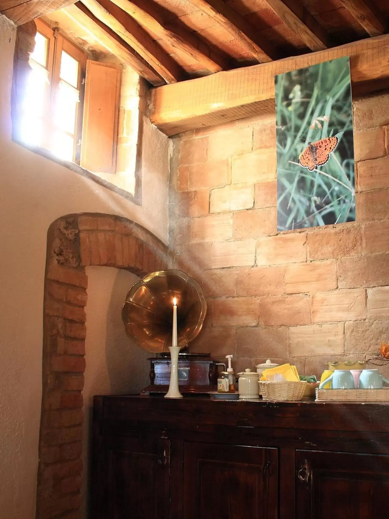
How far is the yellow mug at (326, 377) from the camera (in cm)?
322.9
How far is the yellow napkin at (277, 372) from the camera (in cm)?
324.6
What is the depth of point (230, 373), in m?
3.383
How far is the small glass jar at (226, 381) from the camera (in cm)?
333.8
